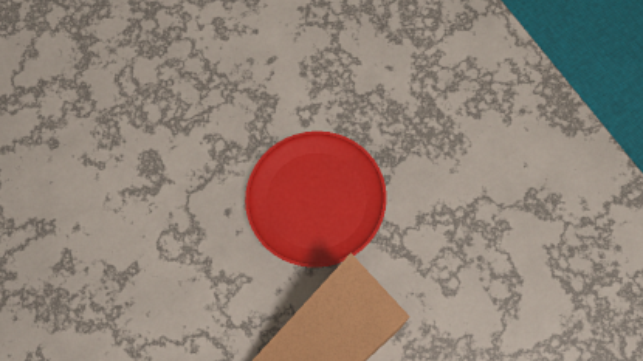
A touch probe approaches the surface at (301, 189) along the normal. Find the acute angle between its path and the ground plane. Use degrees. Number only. 90
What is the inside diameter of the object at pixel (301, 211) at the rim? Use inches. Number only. 5
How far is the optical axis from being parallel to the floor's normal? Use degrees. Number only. 18
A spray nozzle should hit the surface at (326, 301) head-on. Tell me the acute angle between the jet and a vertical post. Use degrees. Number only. 36
